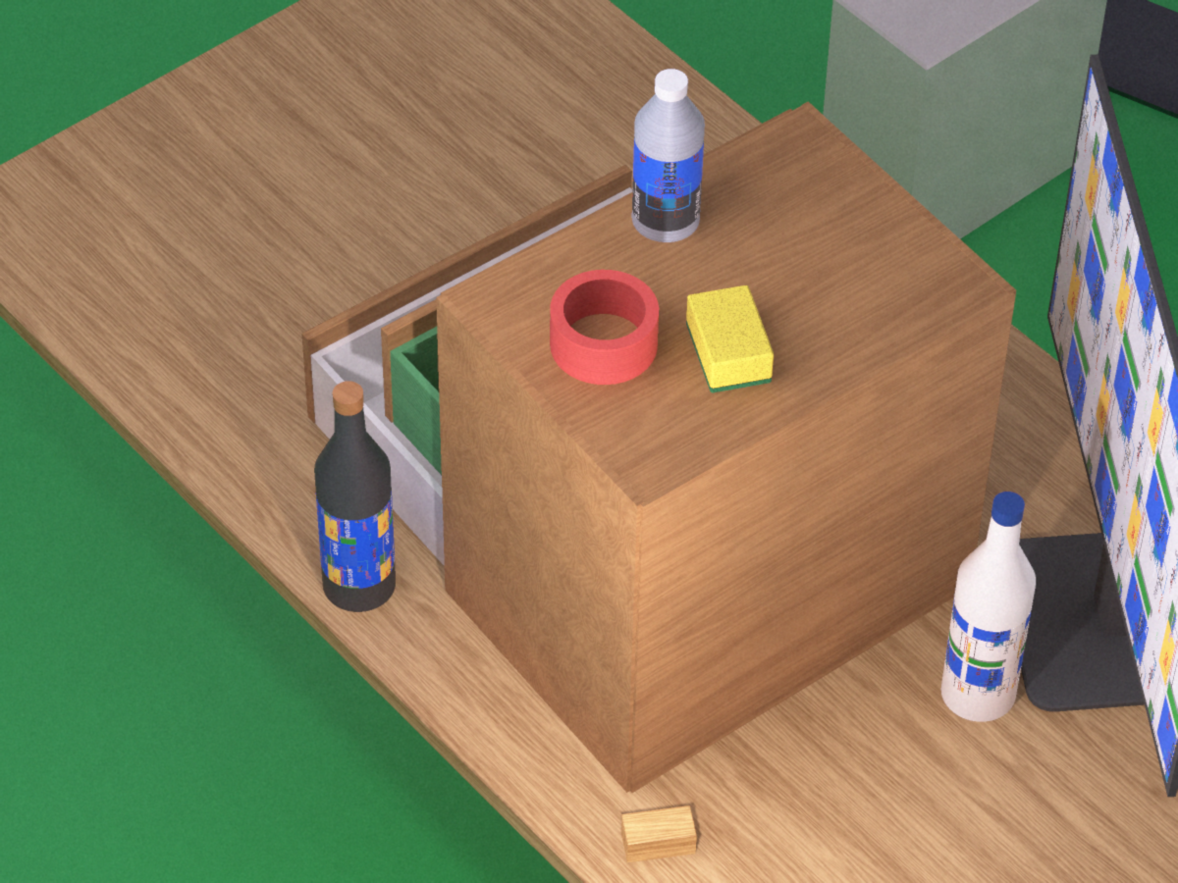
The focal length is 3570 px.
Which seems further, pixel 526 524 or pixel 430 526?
pixel 430 526

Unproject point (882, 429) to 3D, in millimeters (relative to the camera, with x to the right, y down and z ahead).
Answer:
(277, -12, 3370)

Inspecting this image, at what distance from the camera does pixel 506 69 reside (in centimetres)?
419.6

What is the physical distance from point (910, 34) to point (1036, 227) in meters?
0.471

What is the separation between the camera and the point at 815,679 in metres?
3.620

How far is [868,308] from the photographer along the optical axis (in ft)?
10.987

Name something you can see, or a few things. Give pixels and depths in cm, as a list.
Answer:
- bottle [668, 162]: 331.8 cm

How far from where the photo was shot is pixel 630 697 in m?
3.410

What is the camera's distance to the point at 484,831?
4.486 m

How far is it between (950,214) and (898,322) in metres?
1.780

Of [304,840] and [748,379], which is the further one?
[304,840]

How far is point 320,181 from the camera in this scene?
160.33 inches

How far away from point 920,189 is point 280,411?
1.425 metres

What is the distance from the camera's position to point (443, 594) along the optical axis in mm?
3690

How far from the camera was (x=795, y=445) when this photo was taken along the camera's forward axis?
3.289 meters

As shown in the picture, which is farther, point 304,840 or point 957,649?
point 304,840

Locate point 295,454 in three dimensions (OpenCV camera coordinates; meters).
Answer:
(-0.313, 0.014, 3.809)

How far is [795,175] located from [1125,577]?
509 millimetres
